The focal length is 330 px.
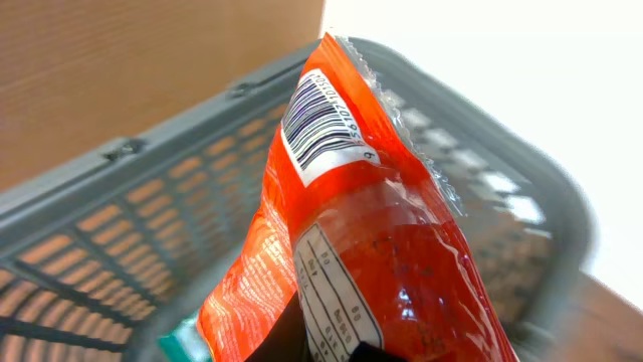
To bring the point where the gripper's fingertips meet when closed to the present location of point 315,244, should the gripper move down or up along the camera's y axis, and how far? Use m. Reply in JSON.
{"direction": "up", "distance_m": 0.019}

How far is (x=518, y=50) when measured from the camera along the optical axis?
1.155 feet

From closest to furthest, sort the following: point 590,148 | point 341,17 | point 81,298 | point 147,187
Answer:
point 147,187 < point 81,298 < point 590,148 < point 341,17

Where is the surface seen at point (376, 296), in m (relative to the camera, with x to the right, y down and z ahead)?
(0.010, 0.023, 0.064)

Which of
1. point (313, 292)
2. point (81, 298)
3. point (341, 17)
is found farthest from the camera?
point (341, 17)

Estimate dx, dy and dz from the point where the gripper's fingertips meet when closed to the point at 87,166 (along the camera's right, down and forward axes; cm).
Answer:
(-16.2, -4.4, 12.8)

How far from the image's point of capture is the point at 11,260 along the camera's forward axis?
21.9 cm

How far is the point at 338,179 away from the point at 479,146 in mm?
259

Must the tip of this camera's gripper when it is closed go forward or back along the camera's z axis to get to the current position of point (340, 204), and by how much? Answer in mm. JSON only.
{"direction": "back", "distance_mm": 19}

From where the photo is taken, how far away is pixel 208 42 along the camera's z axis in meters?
0.43

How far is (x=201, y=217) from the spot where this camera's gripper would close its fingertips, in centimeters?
29.2

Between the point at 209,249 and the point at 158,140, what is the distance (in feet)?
0.65

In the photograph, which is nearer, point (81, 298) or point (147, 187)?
point (147, 187)

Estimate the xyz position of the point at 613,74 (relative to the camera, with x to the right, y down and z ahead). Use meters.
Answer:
(0.277, -0.102, 0.309)

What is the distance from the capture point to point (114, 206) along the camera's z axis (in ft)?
0.84

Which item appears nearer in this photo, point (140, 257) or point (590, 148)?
point (140, 257)

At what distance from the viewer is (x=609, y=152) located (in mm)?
356

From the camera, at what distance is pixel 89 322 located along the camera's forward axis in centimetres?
31.5

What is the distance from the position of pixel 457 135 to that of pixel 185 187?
0.844 ft

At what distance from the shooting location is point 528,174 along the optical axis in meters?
0.28

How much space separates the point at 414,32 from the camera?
42.6 centimetres

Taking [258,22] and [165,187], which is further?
[258,22]

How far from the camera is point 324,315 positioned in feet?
0.22

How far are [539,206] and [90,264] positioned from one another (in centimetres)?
38.7

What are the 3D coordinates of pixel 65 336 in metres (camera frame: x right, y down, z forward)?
(-0.233, 0.140, 0.291)

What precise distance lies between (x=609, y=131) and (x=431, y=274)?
400 mm
